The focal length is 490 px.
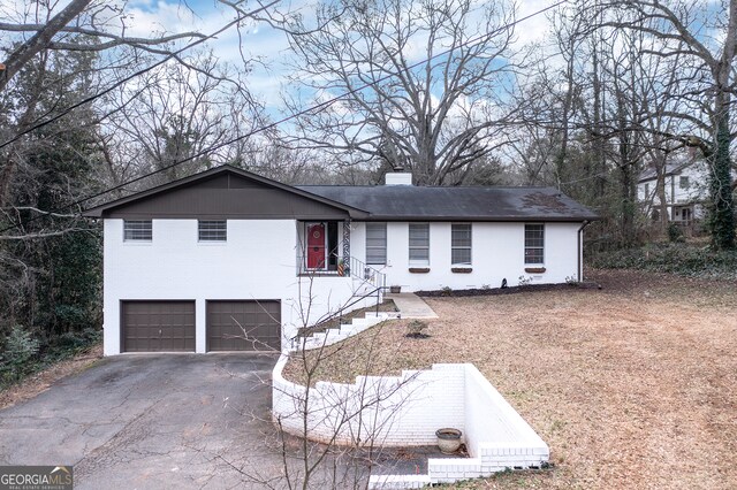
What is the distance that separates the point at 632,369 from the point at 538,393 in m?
2.02

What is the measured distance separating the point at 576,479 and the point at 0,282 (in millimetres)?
15753

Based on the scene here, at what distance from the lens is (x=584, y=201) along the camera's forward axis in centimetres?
2805

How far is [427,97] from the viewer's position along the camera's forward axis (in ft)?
102

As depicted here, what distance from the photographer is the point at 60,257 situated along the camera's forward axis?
17.6 metres

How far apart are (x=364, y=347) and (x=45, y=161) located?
13.2 m

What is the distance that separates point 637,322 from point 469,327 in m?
3.99

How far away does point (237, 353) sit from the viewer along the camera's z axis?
15.0 m

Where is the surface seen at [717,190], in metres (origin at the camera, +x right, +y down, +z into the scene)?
(13.34, -2.09, 18.86)

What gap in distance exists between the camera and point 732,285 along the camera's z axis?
52.7 ft

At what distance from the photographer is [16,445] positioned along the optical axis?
27.1 ft

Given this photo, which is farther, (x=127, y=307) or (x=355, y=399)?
(x=127, y=307)

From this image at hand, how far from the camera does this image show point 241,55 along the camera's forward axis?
8.77 metres

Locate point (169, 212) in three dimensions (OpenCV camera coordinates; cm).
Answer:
(-604, -100, 1502)

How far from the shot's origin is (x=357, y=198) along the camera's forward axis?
18812 millimetres

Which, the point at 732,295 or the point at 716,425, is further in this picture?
the point at 732,295

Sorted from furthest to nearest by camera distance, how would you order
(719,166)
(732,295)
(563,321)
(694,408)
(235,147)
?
(235,147)
(719,166)
(732,295)
(563,321)
(694,408)

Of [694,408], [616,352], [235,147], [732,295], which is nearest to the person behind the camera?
[694,408]

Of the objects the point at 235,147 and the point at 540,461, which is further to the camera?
the point at 235,147

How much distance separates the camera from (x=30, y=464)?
7.51 m

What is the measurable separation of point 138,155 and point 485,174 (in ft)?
72.1

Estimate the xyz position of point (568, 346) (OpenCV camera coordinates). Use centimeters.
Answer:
(398, 203, 983)

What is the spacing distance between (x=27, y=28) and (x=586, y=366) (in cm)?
996
